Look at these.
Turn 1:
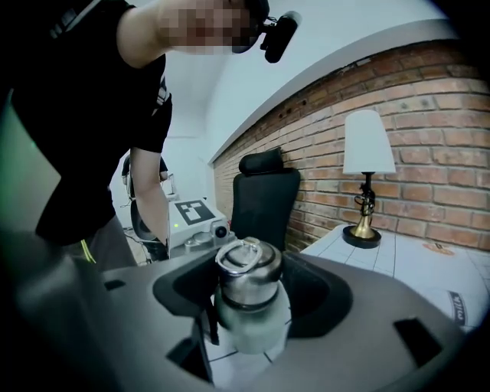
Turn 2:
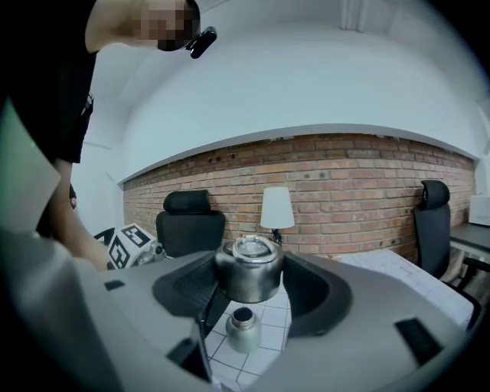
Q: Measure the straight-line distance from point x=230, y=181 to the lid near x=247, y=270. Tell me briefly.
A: Just about 708 mm.
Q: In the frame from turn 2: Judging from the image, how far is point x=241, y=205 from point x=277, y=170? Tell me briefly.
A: Somewhere around 310 mm.
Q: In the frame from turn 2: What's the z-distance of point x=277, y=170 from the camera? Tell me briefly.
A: Roughly 661 mm from the viewpoint.
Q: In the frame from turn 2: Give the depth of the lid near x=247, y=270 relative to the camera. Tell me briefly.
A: I'd say 78 mm.
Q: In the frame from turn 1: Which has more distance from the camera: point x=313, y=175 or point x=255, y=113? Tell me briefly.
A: Point x=255, y=113 is deeper.
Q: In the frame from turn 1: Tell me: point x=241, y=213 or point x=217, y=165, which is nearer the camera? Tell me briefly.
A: Point x=241, y=213 sits closer.
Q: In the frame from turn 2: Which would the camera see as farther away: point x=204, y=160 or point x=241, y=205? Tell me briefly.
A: Probably point x=204, y=160.
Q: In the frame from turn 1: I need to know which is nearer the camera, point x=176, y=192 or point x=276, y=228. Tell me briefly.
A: Point x=276, y=228 is the nearer one.
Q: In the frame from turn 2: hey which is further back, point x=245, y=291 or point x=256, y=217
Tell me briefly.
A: Looks like point x=256, y=217.
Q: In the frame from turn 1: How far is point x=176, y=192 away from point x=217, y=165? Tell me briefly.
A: Roughly 1121 mm.
